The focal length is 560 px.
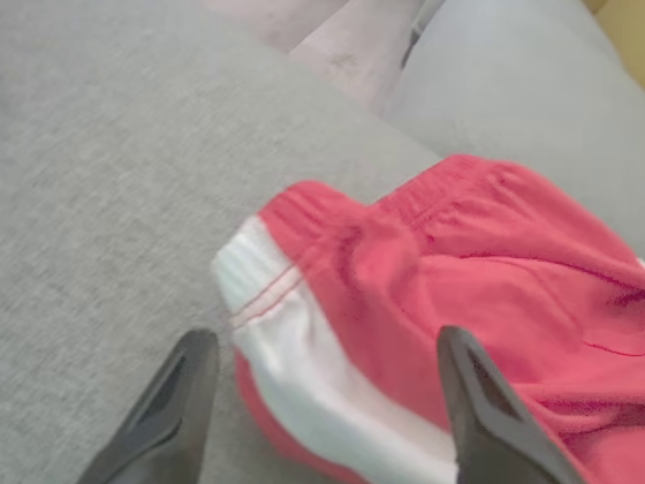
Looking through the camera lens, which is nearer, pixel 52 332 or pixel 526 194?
pixel 52 332

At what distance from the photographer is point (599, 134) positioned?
704 millimetres

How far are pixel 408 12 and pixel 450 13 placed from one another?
1.176 m

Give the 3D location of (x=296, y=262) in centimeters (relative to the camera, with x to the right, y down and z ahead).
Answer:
(-0.6, 0.5, 13.0)

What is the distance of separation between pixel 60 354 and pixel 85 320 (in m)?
0.013

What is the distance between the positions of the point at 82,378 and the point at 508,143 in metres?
0.519

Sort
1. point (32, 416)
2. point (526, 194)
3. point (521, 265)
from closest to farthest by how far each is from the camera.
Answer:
point (32, 416), point (521, 265), point (526, 194)

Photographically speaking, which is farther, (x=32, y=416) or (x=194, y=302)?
(x=194, y=302)

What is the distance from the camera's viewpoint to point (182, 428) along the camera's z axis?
0.081 meters

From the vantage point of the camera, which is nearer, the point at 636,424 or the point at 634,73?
the point at 636,424

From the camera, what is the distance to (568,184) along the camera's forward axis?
1.861 feet

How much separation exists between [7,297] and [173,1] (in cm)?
23.0

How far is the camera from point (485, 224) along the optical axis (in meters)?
0.216

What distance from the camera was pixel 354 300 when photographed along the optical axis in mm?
129

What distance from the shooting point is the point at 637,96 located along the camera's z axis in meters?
1.209

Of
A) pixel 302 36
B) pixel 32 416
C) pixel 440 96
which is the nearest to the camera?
pixel 32 416

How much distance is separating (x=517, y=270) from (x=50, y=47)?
7.80 inches

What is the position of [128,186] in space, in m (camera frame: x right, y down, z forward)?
(-0.065, -0.018, 0.192)

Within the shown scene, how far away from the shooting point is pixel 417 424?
132mm

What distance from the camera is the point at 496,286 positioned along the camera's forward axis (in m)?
0.189

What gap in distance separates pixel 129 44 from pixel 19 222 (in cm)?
13.0

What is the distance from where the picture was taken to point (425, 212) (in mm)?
216

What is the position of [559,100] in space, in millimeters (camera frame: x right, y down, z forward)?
(301, -179, 734)
